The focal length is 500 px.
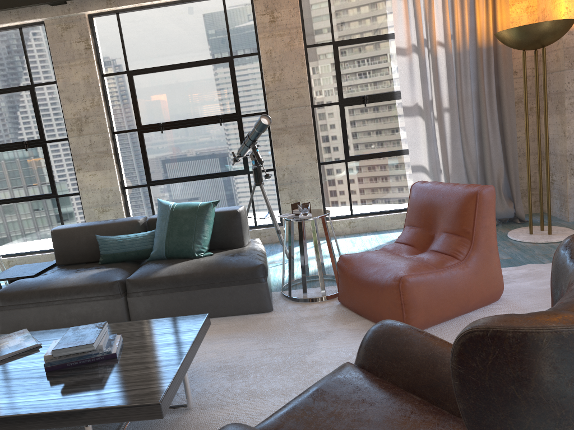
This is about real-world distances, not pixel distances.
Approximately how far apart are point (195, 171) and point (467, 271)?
3.42 m

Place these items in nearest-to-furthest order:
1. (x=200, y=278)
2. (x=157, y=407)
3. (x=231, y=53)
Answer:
(x=157, y=407)
(x=200, y=278)
(x=231, y=53)

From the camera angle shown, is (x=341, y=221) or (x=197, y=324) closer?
(x=197, y=324)

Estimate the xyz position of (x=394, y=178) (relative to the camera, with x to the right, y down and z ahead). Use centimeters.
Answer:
(119, -40, 548)

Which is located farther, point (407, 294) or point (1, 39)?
point (1, 39)

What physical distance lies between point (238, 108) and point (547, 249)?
3.31 meters

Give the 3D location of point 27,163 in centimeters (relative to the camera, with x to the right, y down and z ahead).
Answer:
(-296, -58, 567)

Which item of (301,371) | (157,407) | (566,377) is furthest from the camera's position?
(301,371)

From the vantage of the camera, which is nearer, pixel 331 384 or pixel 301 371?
pixel 331 384

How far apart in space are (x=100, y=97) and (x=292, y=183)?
2295 millimetres

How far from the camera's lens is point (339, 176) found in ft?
18.1

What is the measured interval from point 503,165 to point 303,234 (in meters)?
2.41

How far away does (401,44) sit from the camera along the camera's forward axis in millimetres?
5015

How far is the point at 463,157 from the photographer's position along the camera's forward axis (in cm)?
519

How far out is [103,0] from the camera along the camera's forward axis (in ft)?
16.9

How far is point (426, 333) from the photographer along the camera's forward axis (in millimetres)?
1708

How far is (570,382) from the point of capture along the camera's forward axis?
77 centimetres

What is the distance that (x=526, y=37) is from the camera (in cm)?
405

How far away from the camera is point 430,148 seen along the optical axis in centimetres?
511

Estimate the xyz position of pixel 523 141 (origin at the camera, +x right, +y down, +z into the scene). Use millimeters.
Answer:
(2498, -779, 5256)

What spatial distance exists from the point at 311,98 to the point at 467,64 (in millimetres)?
1600

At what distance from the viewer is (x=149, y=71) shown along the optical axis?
5391 mm

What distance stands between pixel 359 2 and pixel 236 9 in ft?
4.21
